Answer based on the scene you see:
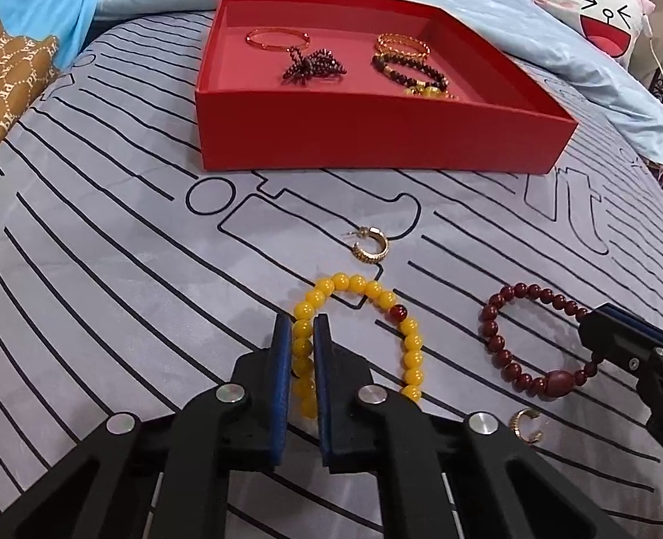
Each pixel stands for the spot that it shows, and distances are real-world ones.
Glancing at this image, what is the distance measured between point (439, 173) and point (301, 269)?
0.112m

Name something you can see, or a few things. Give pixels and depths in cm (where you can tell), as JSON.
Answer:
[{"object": "yellow bracelet", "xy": [362, 318]}, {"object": "red tray", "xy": [383, 144], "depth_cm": 18.2}, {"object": "gray striped bed cover", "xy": [80, 295], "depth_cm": 12.8}]

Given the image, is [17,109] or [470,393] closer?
[470,393]

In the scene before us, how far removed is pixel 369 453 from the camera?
70mm

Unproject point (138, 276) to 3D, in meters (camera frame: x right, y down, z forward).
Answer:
(-0.083, 0.004, 0.140)

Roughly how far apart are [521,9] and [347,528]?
3.216ft

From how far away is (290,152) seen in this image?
0.176 meters

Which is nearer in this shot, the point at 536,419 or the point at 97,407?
the point at 97,407

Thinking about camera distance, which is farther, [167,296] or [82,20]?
[82,20]

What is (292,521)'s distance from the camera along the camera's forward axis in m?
0.101

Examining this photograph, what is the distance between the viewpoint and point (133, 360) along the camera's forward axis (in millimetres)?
121

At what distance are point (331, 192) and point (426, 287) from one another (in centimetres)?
6.9

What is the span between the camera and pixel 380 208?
0.605 ft

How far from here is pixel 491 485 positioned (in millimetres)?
53

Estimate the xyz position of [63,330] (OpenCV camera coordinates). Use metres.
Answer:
(-0.111, 0.029, 0.118)

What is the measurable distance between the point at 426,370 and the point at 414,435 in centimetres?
7.7

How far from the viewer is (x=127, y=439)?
0.061 metres

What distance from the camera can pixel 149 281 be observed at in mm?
139
